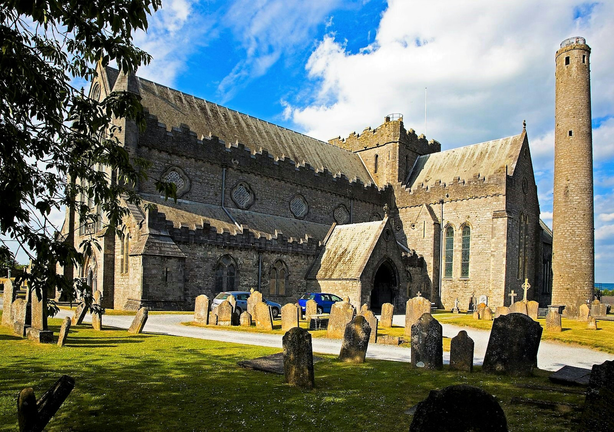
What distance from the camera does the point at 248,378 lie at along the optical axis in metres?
8.45

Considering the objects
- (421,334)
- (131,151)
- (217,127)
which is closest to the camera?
(421,334)

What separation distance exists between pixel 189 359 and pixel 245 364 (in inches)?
59.7

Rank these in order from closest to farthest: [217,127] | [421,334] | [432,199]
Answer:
1. [421,334]
2. [217,127]
3. [432,199]

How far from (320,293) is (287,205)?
435 inches

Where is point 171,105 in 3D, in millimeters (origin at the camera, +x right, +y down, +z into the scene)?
(-8137, -6672, 29609)

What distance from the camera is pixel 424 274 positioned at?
1379 inches

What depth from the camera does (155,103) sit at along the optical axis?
2858 cm

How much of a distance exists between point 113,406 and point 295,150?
1195 inches

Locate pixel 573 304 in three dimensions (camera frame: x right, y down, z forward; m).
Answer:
(14.10, 4.68, 26.02)

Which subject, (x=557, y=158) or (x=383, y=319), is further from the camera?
(x=557, y=158)

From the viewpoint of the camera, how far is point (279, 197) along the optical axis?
106 ft

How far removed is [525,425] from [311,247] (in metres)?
24.1

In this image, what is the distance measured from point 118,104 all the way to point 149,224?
18042 millimetres

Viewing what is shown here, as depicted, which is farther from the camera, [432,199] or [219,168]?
[432,199]

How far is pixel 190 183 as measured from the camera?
91.9 feet

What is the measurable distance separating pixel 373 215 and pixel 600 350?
958 inches

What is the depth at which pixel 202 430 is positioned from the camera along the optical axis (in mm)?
5727

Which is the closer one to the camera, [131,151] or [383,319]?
[383,319]

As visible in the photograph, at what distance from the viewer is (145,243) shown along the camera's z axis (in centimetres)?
2239

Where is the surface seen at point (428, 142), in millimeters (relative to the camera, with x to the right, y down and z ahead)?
(10842, -6537, 43812)

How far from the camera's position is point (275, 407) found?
6664 mm

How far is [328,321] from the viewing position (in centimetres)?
1705
